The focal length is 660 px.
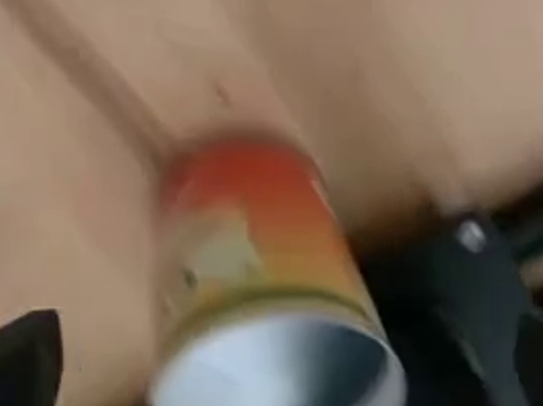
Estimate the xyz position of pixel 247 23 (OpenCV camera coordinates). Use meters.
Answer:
(-0.008, -0.056, 0.209)

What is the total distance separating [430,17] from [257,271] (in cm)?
10.8

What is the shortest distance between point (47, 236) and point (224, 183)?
8.0 cm

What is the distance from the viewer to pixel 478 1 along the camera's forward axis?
0.709 ft

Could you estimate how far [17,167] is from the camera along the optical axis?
223 millimetres

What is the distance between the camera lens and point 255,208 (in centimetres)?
18.8

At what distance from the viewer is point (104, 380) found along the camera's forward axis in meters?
0.284

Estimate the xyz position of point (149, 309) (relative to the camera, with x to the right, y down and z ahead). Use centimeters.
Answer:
(-5.0, 4.3, 26.5)

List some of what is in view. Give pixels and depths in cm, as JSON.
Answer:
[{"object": "orange-labelled can", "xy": [273, 329], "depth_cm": 15.2}]

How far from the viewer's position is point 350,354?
0.538 feet

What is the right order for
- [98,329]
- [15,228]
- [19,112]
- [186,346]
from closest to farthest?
[186,346] < [19,112] < [15,228] < [98,329]

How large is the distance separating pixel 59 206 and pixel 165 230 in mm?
55

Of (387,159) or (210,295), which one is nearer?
(210,295)

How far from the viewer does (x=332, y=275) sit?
0.167 m

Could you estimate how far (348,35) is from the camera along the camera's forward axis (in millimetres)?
216

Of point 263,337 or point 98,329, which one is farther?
point 98,329

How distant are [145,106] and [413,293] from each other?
0.120 m

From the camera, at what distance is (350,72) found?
0.222 meters
